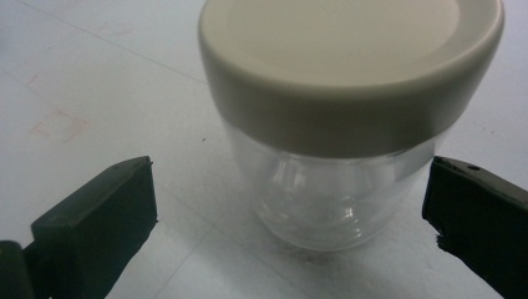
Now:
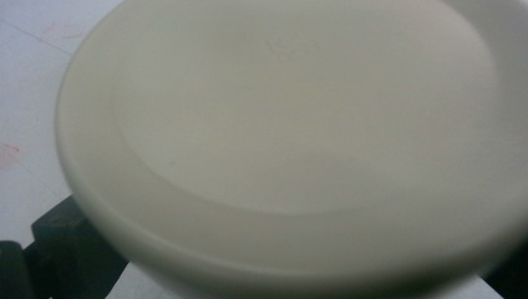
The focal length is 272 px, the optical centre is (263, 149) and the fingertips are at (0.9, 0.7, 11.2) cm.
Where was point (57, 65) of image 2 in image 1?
[112, 56]
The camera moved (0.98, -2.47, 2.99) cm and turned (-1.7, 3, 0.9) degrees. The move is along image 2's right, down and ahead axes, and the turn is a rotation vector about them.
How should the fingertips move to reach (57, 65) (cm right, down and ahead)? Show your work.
Match in image 1: (112, 56)
Lens distortion: small
Without the rotation = (112, 56) rotated by (1.7, -3, -0.9) degrees = (89, 46)
Parallax in x = 89 − 57 = 32 px
Pixels from centre = 89 − 263 = -174 px
Depth = (focal length × move right − pixels from centre × move ahead) ÷ parallax = (272 × 0.98 − (-174) × 2.99) ÷ 32 = (266.56 − (-520.26)) ÷ 32 = 786.82 ÷ 32 = 24.6 cm
Right of the camera ≈ -18.8 cm
Down from the camera ≈ -7.7 cm
From the fingertips = (right, down, depth) − fingertips = (-18.8, -7.7, 24.6) − (0.9, 0.7, 11.2) = (-19.7, -8.4, 13.4) cm
Between the fingers? no
